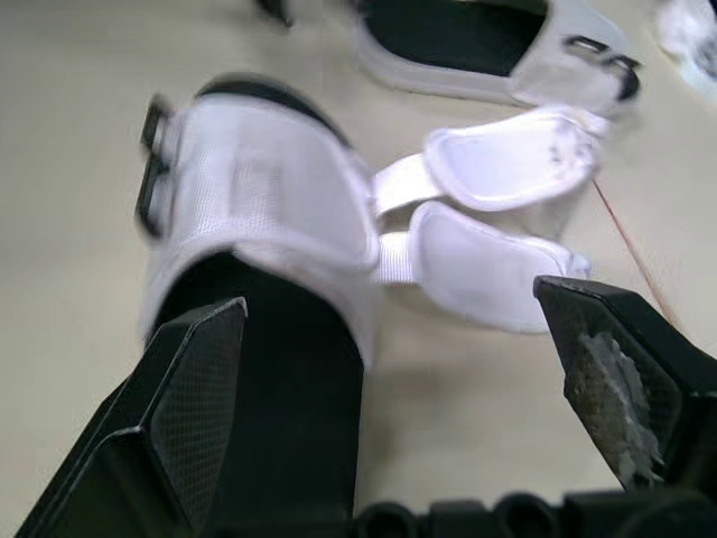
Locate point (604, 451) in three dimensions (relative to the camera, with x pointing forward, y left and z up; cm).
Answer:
(7.4, -4.2, -3.1)

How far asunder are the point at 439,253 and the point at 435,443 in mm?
75

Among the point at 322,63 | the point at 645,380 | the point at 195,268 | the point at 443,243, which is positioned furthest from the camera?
the point at 322,63

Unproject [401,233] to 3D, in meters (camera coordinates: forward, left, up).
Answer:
(0.173, -0.016, 0.015)

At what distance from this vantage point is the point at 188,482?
0.067 metres

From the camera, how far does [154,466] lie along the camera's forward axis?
0.060 meters

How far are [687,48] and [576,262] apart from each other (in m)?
0.363

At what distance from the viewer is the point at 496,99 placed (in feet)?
0.960

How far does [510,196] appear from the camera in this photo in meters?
0.185

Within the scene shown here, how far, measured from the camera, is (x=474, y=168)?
0.189 m

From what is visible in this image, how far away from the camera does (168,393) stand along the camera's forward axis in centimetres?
6.4

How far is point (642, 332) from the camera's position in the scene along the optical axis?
66mm

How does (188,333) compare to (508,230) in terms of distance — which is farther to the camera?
(508,230)

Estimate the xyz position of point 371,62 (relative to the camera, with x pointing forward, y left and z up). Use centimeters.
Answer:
(26.6, -0.5, 12.8)

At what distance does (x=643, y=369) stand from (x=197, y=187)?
0.412ft

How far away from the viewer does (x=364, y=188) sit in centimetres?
18.5

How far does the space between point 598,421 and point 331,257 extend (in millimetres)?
88

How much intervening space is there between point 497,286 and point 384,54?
0.172m

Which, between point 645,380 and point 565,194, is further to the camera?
point 565,194

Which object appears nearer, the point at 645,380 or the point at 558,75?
the point at 645,380

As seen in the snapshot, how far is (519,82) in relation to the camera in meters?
0.294

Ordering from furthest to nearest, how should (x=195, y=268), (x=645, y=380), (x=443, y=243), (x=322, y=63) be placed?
(x=322, y=63) > (x=443, y=243) > (x=195, y=268) > (x=645, y=380)
